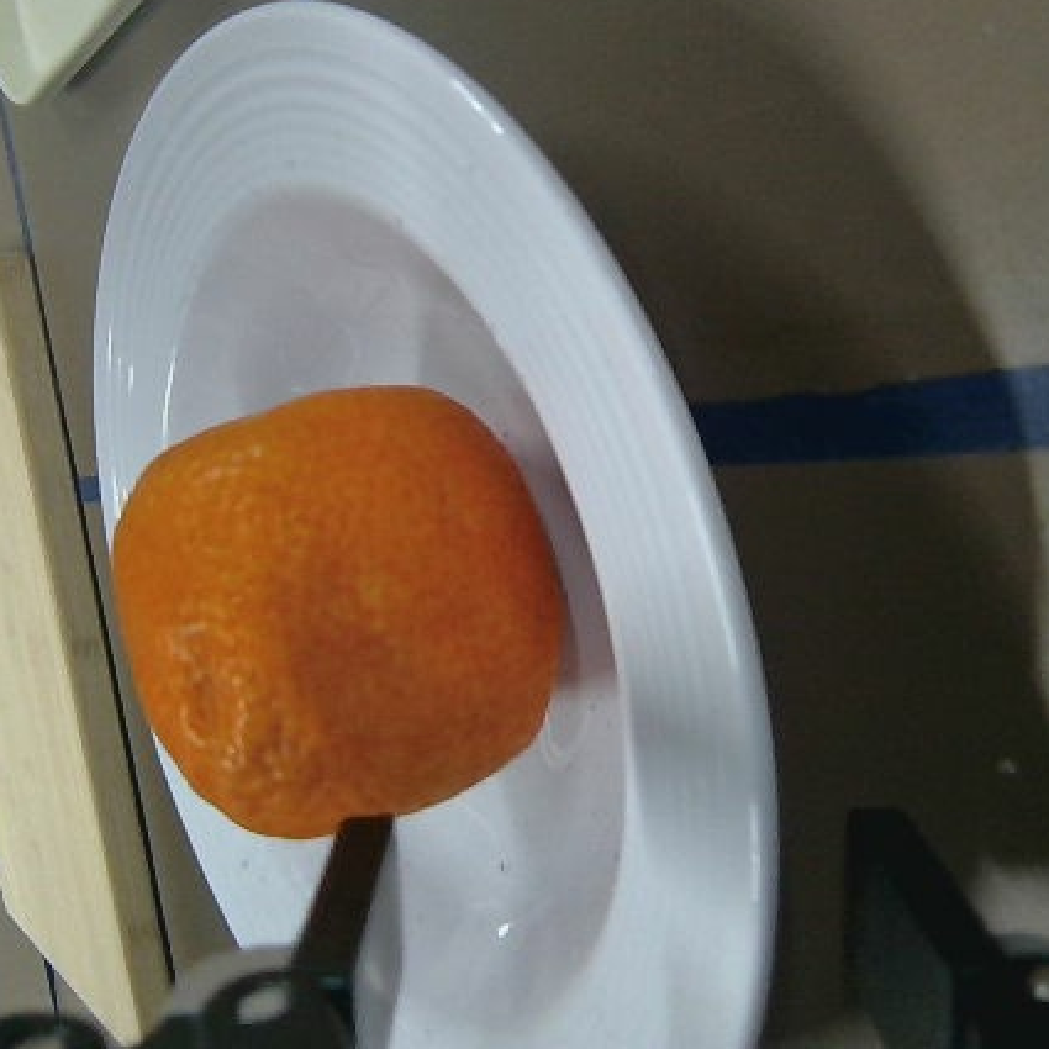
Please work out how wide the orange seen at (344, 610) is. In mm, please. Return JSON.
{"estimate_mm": 67}

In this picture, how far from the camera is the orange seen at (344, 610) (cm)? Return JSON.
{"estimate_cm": 16.0}

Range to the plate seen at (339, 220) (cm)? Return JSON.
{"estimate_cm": 20.1}

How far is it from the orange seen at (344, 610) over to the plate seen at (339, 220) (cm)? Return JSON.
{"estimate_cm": 7.5}

